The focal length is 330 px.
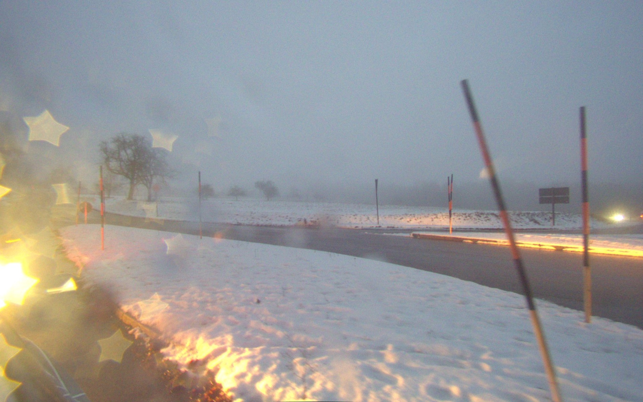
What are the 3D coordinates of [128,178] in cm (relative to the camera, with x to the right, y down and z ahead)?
(-2329, -259, 4132)

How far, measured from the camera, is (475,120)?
237 cm

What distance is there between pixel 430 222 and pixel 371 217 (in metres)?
4.04

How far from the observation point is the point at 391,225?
21044mm

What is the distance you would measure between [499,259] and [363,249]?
361 centimetres

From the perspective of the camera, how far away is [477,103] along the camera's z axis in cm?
237

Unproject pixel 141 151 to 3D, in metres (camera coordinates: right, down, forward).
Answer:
(-22.58, -6.01, 43.10)

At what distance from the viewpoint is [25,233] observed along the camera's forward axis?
611 inches

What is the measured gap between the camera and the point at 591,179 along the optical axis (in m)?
3.46

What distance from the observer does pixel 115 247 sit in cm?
947

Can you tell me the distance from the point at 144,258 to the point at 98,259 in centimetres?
105

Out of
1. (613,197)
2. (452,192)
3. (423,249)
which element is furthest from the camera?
(452,192)

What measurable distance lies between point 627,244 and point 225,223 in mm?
19819

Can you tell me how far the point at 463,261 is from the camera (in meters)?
8.00

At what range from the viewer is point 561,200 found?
91.0 ft

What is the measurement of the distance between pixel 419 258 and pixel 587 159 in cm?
542

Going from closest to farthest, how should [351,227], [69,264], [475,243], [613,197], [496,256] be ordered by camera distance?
[613,197] → [69,264] → [496,256] → [475,243] → [351,227]

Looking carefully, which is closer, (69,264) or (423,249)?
(69,264)

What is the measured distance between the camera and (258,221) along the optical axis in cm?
2486

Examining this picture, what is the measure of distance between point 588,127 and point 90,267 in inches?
338

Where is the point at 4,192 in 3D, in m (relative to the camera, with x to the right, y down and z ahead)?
(-74.37, -1.66, 79.58)

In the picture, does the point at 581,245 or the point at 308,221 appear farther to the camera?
the point at 308,221

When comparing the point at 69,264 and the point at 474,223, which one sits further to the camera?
the point at 474,223
